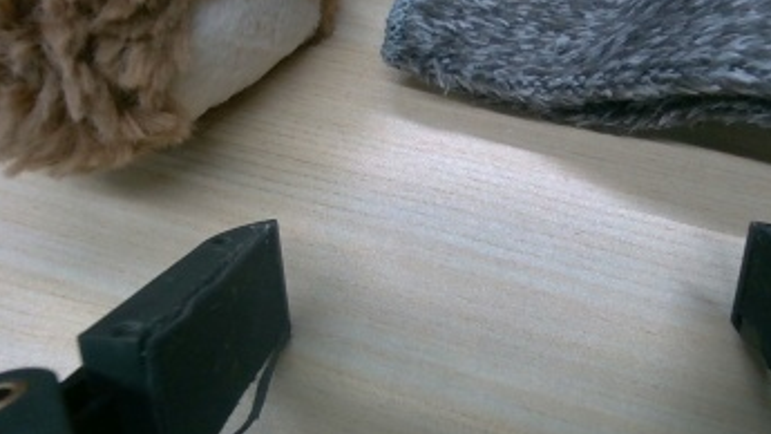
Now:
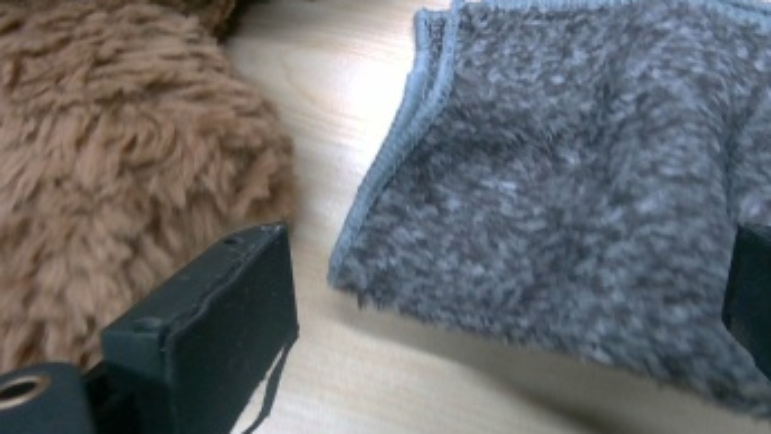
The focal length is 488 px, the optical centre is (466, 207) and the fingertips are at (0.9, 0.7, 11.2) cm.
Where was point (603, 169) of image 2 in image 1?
out of view
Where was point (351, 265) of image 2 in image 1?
[415, 22]
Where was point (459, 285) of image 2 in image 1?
[541, 52]
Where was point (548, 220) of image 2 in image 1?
out of view
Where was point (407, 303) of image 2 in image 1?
[481, 69]
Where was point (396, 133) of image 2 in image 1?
out of view
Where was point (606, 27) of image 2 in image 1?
out of view
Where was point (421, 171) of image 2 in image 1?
out of view
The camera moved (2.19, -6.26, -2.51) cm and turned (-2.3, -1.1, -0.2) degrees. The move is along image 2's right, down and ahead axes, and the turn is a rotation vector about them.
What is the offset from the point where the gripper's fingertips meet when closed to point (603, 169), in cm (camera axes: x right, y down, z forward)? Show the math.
Same point in image 1: out of view, so can't triangulate
Depth by eye: about 14.4 cm
Right of the camera = (x - centre x) * depth / focal length = (603 - 466) * 14.4 / 488 = 4.0 cm
Down from the camera = (y - centre y) * depth / focal length = (169 - 207) * 14.4 / 488 = -1.1 cm
Offset = (right, down, depth) - fingertips = (4.0, -1.1, 14.4) - (0.9, 0.7, 11.2) = (3.1, -1.8, 3.2) cm
Would closing now pinch that exact spot? no
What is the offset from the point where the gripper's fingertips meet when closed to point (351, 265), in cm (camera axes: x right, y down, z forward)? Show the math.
Same point in image 1: (415, 22)
Lens distortion: small
Corrected for the turn = (415, 22) rotated by (2.3, 1.1, 0.2) degrees = (424, -1)
Parallax in y = -1 - 265 = -266 px
Pixels from centre = -1 - 207 = -208 px
Depth = (focal length * move down - pixels from centre * move ahead) / parallax = (488 * (-6.26) - (-208) * (-2.51)) / (-266) = (-3054.88 - 522.08) / (-266) = -3576.96 / (-266) = 13.4 cm
Right of the camera = (x - centre x) * depth / focal length = (351 - 466) * 13.4 / 488 = -3.2 cm
Down from the camera = (y - centre y) * depth / focal length = (265 - 207) * 13.4 / 488 = 1.6 cm
Offset = (right, down, depth) - fingertips = (-3.2, 1.6, 13.4) - (0.9, 0.7, 11.2) = (-4.1, 0.9, 2.2) cm
Would closing now pinch that exact spot? no
